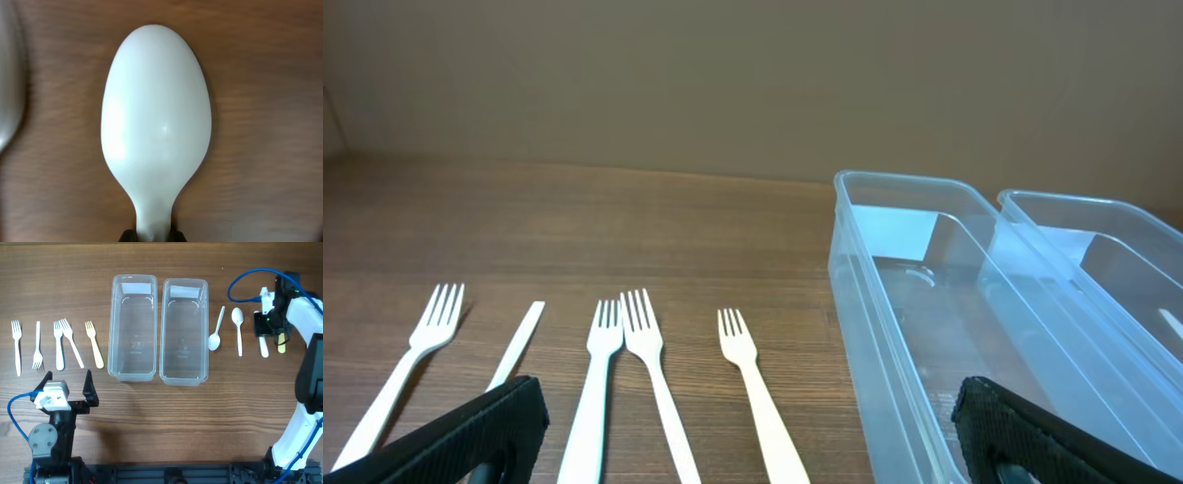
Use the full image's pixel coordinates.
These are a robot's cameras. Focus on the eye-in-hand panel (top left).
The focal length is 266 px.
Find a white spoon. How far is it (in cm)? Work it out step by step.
Position in the image: (154, 122)
Edge pixels: (105, 158), (203, 158)
Span in the image = 203 - 105 = 98 px
Real span ≈ 3.1 cm
Depth = focal length · real span / span in the image = 266 · 3.1 / 98 = 8.4 cm
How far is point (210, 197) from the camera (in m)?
0.091
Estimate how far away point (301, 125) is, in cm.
8.4
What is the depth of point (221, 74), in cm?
8.0
